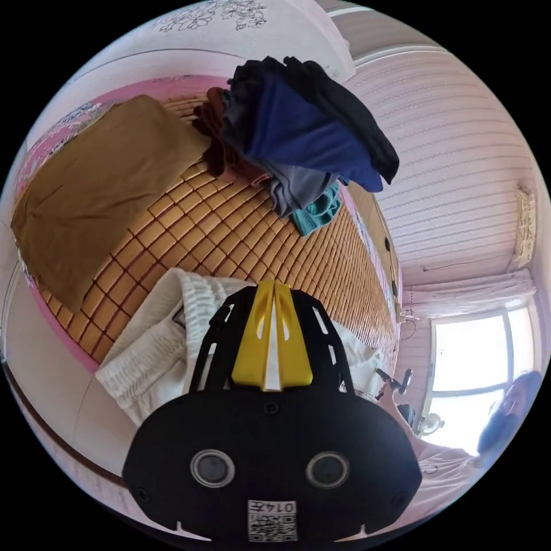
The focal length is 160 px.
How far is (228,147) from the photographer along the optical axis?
0.22 meters

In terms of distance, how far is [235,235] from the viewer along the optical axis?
0.958 feet

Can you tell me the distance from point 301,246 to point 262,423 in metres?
0.41

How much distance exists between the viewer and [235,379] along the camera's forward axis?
5.9cm

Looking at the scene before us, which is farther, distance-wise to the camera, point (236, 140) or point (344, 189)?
point (344, 189)

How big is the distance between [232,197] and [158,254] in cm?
18.6

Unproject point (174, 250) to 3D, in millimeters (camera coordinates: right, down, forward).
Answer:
(-160, -48, 216)

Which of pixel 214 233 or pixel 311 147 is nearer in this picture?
pixel 311 147

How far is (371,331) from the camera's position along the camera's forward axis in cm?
75.9

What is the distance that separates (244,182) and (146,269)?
0.26 metres

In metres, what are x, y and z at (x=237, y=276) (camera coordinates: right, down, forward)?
(-0.072, -0.009, 0.285)

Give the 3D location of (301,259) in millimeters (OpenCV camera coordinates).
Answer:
(61, -57, 416)

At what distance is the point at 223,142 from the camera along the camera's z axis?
221mm

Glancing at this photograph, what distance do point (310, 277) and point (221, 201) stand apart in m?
0.29

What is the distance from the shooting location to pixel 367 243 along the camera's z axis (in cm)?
90.0

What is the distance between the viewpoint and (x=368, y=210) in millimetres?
1096

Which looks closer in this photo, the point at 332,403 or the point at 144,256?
the point at 332,403

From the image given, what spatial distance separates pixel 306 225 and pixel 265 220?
0.407ft

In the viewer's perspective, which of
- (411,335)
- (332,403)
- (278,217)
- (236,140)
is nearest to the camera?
(332,403)

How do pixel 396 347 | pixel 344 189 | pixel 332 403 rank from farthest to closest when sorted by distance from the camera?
pixel 396 347 > pixel 344 189 > pixel 332 403

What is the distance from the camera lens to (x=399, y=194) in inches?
54.85

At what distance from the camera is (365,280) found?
0.76 meters

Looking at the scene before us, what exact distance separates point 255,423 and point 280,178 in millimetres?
297
